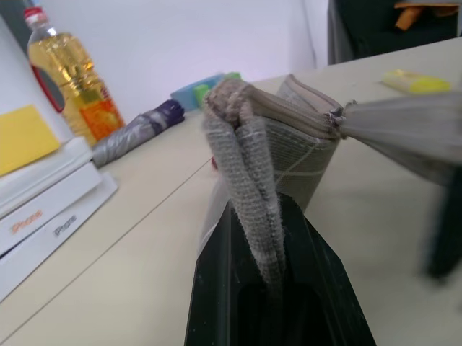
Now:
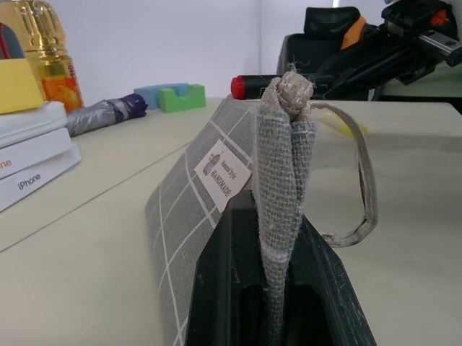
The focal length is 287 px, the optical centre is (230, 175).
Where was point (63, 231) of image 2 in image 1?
[84, 289]
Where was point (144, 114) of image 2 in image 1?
[183, 118]
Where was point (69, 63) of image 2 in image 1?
[101, 86]
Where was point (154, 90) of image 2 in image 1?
[189, 90]
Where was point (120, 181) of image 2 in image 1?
[149, 211]
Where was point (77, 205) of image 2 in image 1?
[104, 249]
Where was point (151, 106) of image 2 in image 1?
[190, 107]
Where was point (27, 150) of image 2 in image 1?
[55, 195]
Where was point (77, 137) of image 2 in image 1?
[119, 159]
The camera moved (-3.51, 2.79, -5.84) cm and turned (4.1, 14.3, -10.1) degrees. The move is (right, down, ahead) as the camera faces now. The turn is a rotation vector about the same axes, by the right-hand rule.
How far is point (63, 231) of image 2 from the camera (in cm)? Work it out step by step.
Same point in image 1: (84, 289)
Lens distortion: small
Without the rotation = (84, 289) rotated by (-4.1, -14.3, 10.1) degrees = (-55, 298)
Shift in x = -55 − 63 = -118 px
Pixels from centre = -55 − 230 = -285 px
Depth = (focal length × move right − pixels from centre × move ahead) / shift = (287 × (-3.51) − (-285) × (-5.84)) / (-118) = (-1007.37 − 1664.4) / (-118) = -2671.77 / (-118) = 22.6 cm
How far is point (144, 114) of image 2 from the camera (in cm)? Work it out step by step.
Same point in image 1: (183, 118)
Lens distortion: small
Without the rotation = (183, 118) rotated by (-4.1, -14.3, 10.1) degrees = (116, 121)
Shift in x = 116 − 144 = -28 px
Pixels from centre = 116 − 230 = -114 px
Depth = (focal length × move right − pixels from centre × move ahead) / shift = (287 × (-3.51) − (-114) × (-5.84)) / (-28) = (-1007.37 − 665.76) / (-28) = -1673.13 / (-28) = 59.8 cm
